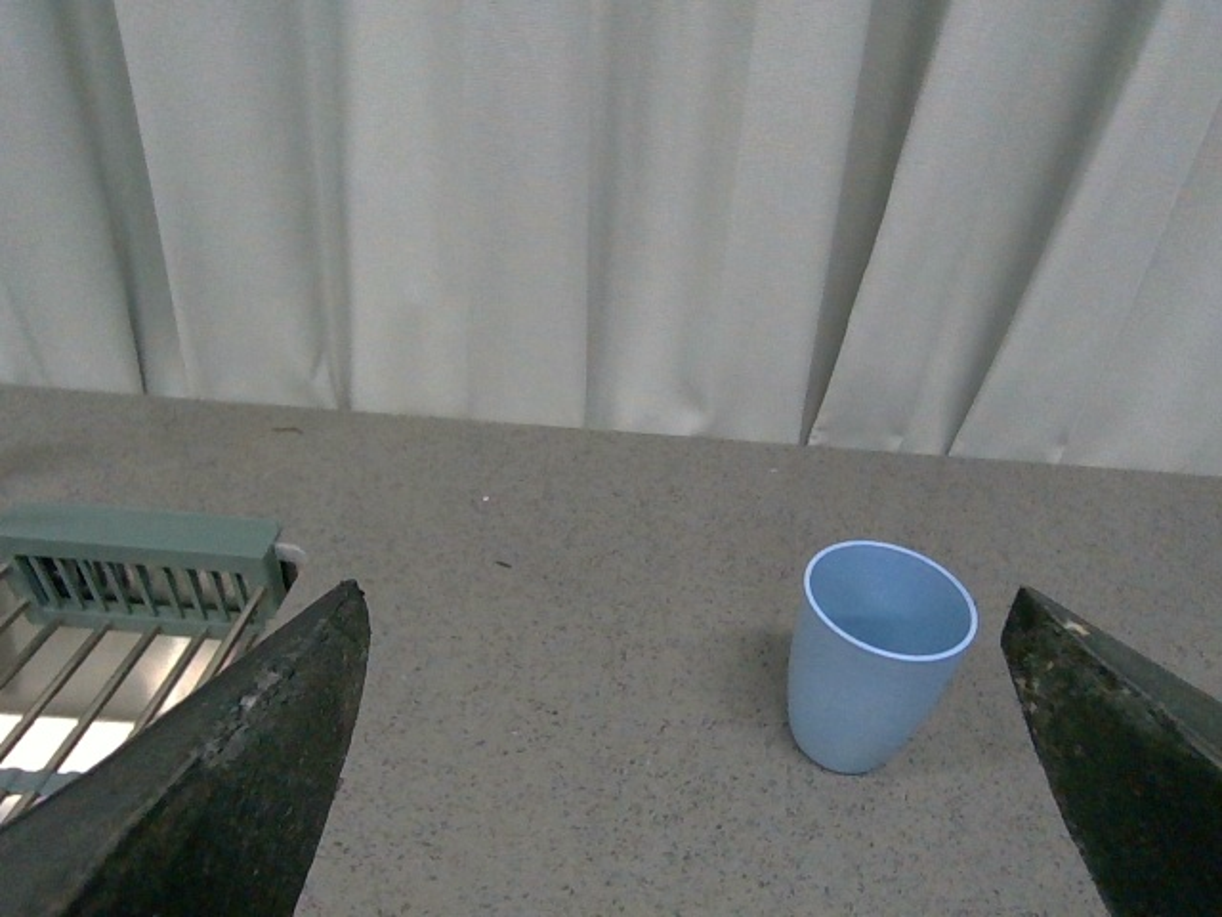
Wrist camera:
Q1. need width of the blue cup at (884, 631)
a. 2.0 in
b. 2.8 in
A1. b

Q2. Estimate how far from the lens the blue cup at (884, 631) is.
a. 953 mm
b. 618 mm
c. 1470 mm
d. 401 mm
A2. d

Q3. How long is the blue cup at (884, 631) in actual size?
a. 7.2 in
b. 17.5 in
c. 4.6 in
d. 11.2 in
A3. c

